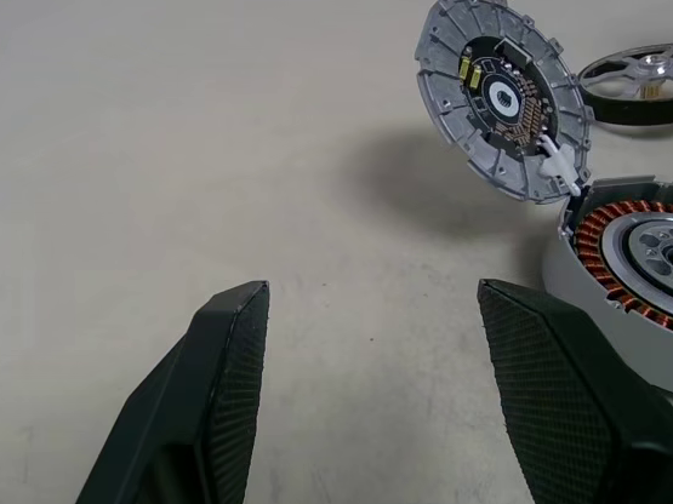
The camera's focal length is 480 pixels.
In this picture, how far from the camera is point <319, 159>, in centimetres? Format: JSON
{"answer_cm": 24.9}
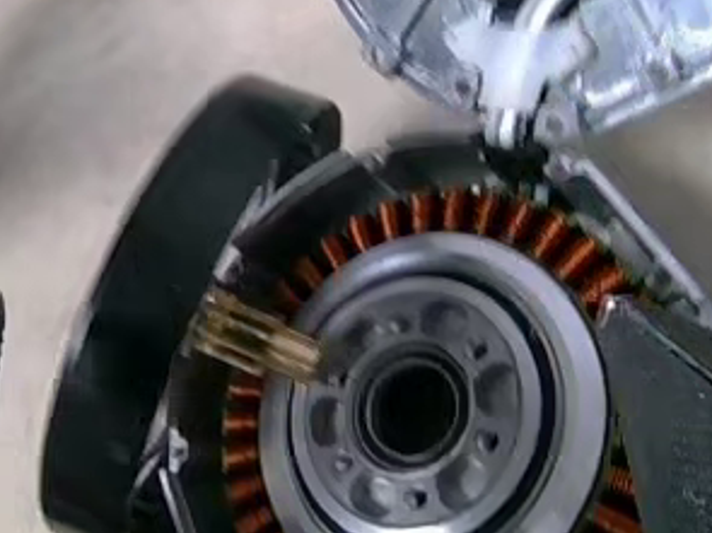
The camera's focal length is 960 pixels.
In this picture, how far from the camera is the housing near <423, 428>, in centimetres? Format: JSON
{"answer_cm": 14.6}
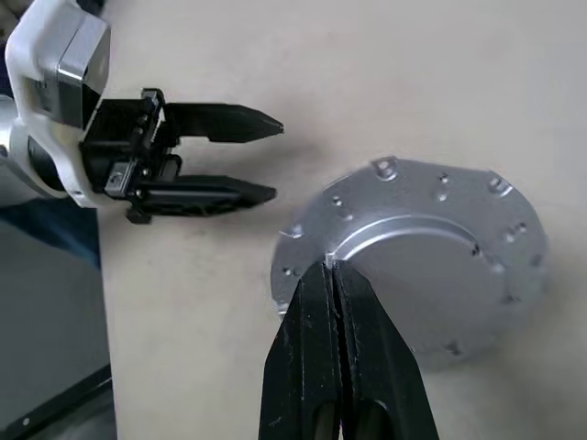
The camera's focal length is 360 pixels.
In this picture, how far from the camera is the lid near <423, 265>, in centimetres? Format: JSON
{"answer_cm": 10.0}
